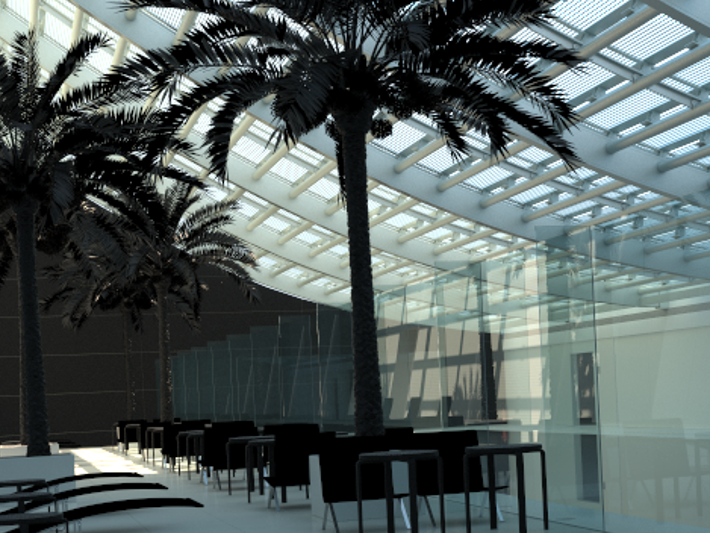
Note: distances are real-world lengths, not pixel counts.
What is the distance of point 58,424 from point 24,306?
24.7 metres

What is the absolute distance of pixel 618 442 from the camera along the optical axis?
35.4ft

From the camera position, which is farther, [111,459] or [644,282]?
[111,459]

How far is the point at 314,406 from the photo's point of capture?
869 inches

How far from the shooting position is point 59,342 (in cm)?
4315

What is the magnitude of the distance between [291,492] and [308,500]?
150cm

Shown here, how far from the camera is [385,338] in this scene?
54.6 ft

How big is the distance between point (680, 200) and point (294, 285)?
116ft

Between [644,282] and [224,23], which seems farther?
[224,23]

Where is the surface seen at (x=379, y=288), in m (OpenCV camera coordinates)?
(0.31, 0.28, 16.70)

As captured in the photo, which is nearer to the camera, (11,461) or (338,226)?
(11,461)

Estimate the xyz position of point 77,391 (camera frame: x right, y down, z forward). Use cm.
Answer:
(-878, 404, 4312)

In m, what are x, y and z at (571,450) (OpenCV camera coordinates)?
(1.84, 1.56, 11.05)

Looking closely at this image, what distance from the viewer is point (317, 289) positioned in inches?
1765

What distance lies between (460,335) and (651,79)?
5.81 metres

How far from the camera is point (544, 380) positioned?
11.1 m

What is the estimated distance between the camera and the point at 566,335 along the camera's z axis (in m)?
11.2

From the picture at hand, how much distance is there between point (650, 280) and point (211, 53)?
588 cm

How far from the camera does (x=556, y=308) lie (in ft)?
36.6

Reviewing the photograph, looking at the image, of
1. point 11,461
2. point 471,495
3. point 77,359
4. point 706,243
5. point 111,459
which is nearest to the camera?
point 706,243

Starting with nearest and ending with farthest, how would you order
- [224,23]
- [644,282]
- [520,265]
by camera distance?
[644,282] < [520,265] < [224,23]

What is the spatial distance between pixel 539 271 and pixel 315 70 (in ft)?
10.6

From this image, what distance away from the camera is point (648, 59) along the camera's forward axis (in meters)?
18.2
